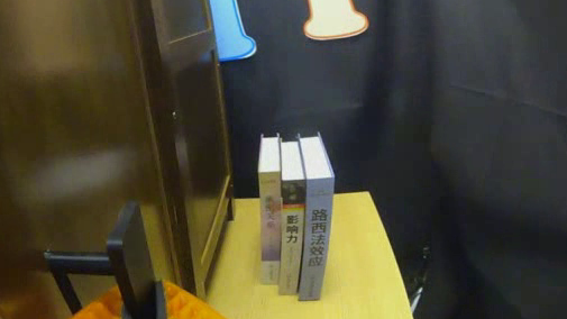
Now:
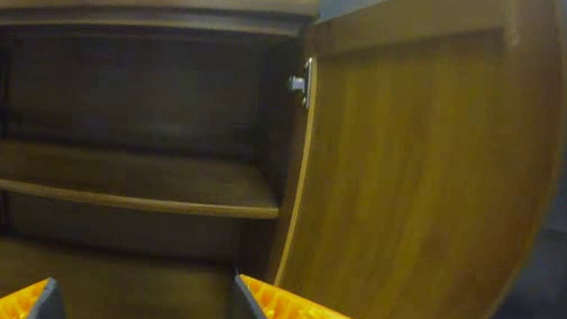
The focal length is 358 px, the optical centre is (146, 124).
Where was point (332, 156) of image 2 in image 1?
[123, 55]
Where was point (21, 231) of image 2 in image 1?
hidden
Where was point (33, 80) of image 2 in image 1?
out of view
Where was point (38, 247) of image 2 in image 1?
hidden
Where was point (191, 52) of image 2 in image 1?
out of view
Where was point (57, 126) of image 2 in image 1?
hidden
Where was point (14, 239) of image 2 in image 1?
hidden
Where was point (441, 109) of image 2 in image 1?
out of view
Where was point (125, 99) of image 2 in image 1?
hidden
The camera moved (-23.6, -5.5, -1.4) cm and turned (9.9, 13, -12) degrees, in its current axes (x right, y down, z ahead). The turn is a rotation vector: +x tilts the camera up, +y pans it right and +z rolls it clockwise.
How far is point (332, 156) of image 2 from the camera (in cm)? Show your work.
Same point in image 1: (123, 55)
Lens distortion: too large to triangulate
Estimated depth ≈ 28.5 cm
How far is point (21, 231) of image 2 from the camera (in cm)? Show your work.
Same point in image 1: hidden, so can't triangulate
Estimated depth ≈ 75.9 cm
